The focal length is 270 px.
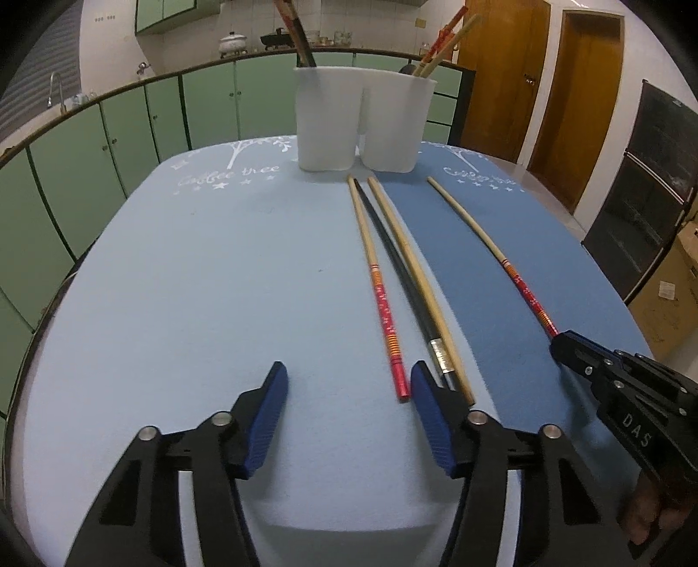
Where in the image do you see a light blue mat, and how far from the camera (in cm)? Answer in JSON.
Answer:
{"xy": [195, 284], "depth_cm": 15.9}

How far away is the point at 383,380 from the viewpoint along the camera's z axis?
127 millimetres

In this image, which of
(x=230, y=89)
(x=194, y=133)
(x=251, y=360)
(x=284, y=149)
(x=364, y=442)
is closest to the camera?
(x=364, y=442)

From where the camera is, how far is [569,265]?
209 mm

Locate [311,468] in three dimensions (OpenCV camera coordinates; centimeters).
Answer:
(-1.6, 7.4, 9.7)

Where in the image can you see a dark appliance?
[645, 196]

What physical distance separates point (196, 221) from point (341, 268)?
14.4 cm

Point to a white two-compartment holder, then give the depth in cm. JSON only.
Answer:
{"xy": [358, 121], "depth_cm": 24.3}

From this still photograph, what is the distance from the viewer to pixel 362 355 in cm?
13.6

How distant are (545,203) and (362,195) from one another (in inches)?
83.35

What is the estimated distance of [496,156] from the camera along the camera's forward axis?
2163 mm

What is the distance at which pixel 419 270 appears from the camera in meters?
0.17

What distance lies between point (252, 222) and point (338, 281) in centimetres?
9.7

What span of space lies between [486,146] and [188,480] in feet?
9.65

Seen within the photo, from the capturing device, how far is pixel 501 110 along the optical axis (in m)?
1.77

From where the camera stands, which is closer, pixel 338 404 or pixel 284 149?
pixel 338 404

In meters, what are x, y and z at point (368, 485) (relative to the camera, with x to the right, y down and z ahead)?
(0.008, 0.080, 0.093)

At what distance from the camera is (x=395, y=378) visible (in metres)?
0.12

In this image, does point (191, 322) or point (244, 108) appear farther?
point (244, 108)

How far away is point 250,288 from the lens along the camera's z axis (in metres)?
0.16
